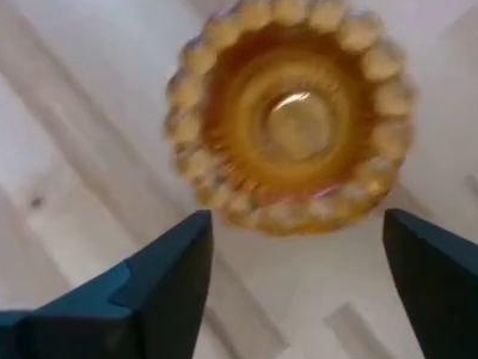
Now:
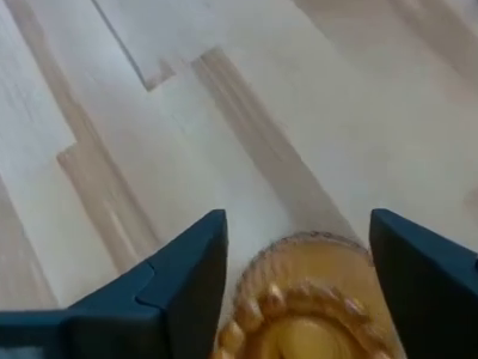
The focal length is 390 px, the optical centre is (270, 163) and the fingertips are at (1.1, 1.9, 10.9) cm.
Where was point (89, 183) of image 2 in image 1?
[17, 67]
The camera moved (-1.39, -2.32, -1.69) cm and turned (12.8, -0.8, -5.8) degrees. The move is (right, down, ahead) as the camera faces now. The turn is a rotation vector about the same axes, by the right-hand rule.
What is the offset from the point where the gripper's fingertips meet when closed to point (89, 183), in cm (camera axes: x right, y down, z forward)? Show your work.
Match in image 1: (17, 67)
Lens distortion: small
Corrected for the turn = (17, 67) rotated by (-12.8, 0.8, 5.8) degrees = (40, 133)
Shift in y = 133 - 183 = -50 px
Pixels from centre = 133 - 163 = -30 px
Depth = (focal length * move down - pixels from centre * move ahead) / shift = (390 * (-2.32) - (-30) * (-1.69)) / (-50) = (-904.8 - 50.7) / (-50) = -955.5 / (-50) = 19.1 cm
Right of the camera = (x - centre x) * depth / focal length = (89 - 270) * 19.1 / 390 = -8.9 cm
Down from the camera = (y - centre y) * depth / focal length = (183 - 163) * 19.1 / 390 = 1.0 cm
From the fingertips = (right, down, depth) - fingertips = (-8.9, 1.0, 19.1) - (1.1, 1.9, 10.9) = (-10.0, -0.9, 8.2) cm
Would the fingertips close on that exact spot? no
